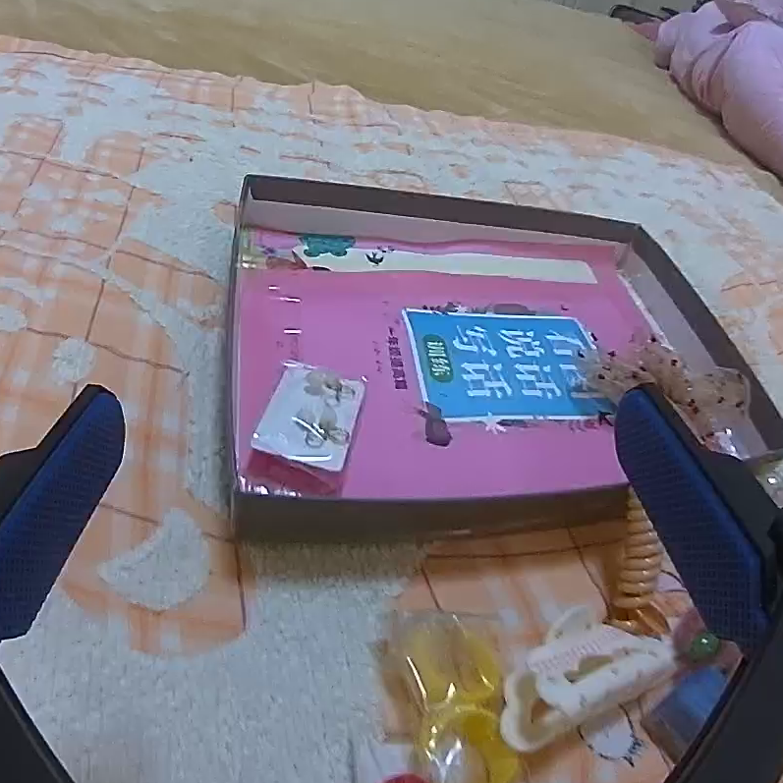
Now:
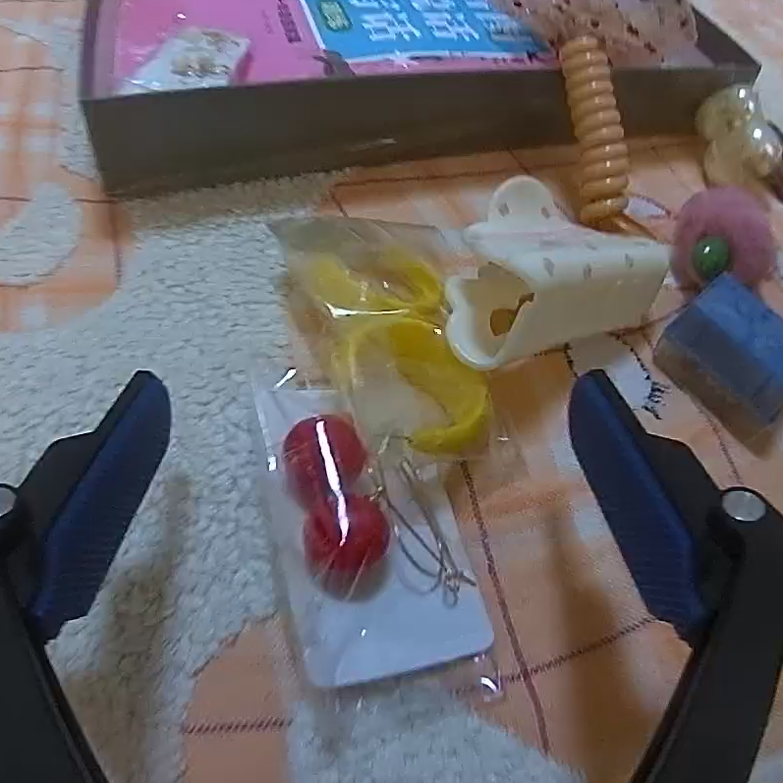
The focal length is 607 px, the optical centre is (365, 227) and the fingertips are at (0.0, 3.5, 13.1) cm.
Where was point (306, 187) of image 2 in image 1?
[401, 558]
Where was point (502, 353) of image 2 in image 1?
[536, 742]
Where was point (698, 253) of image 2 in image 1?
[695, 643]
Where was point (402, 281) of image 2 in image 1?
[473, 675]
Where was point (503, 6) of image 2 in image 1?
[587, 371]
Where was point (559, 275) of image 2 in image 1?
[587, 706]
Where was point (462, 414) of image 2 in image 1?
[498, 772]
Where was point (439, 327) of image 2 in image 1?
[495, 714]
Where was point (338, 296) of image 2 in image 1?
[426, 685]
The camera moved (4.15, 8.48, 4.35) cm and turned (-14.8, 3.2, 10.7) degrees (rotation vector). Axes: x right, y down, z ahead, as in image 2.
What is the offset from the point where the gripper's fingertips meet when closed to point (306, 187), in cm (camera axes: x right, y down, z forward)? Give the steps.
Same point in image 1: (401, 558)
Lens distortion: too large to triangulate
Depth ≈ 20.6 cm
Right of the camera = (x − centre x) × depth / focal length = (306 − 365) × 20.6 / 607 = -2.0 cm
Down from the camera = (y − centre y) × depth / focal length = (187 − 227) × 20.6 / 607 = -1.4 cm
From the fingertips = (right, down, depth) − fingertips = (-2.0, -1.4, 20.6) − (0.0, 3.5, 13.1) = (-2.0, -4.9, 7.5) cm
Between the fingers? no
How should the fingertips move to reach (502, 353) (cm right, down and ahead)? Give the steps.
Same point in image 1: (536, 742)
Lens distortion: too large to triangulate
Depth ≈ 13.5 cm
Right of the camera = (x − centre x) × depth / focal length = (502 − 365) × 13.5 / 607 = 3.0 cm
Down from the camera = (y − centre y) × depth / focal length = (353 − 227) × 13.5 / 607 = 2.8 cm
From the fingertips = (right, down, depth) − fingertips = (3.0, 2.8, 13.5) − (0.0, 3.5, 13.1) = (3.0, -0.7, 0.4) cm
Between the fingers? maybe
